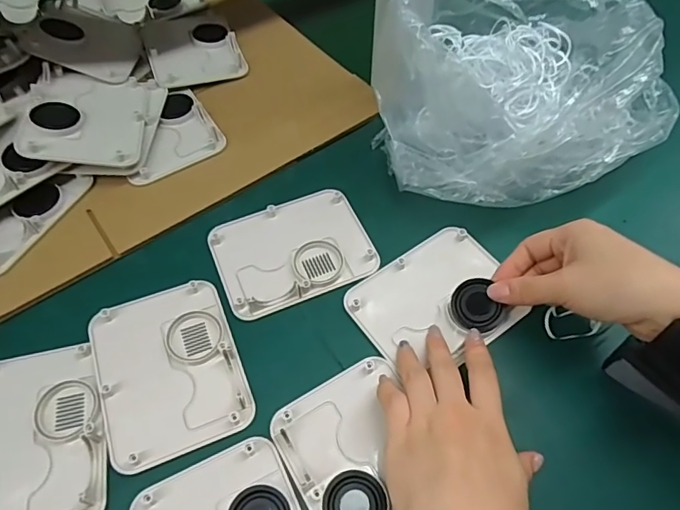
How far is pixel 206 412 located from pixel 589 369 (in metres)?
0.274

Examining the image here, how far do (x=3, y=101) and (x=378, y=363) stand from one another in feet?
1.321

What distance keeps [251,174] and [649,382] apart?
352mm

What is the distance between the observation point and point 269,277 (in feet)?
1.317

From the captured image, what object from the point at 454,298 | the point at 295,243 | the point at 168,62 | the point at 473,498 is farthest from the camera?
the point at 168,62

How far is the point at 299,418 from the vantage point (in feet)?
1.105

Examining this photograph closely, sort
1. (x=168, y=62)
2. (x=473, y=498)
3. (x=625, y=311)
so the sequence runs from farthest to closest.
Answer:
(x=168, y=62) → (x=625, y=311) → (x=473, y=498)

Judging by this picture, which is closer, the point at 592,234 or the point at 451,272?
the point at 592,234

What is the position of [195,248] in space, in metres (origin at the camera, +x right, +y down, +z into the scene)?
(-0.122, -0.005, 0.416)

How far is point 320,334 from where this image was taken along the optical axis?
14.94 inches

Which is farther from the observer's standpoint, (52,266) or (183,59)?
(183,59)

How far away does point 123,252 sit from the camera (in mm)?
412

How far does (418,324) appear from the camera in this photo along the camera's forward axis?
0.380 metres

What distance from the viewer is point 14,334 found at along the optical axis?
0.372 metres

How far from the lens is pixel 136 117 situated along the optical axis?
0.465 m

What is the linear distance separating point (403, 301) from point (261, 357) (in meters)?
0.118

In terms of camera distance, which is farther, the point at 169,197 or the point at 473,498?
the point at 169,197

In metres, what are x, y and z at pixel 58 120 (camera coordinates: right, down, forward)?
(-0.249, -0.119, 0.436)

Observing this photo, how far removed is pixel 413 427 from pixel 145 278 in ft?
0.802

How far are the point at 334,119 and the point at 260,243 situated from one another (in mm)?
155

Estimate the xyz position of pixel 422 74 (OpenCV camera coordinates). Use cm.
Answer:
(7.0, -15.4, 42.3)

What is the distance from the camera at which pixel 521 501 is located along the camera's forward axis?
24.8 centimetres

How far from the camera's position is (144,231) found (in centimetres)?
42.4
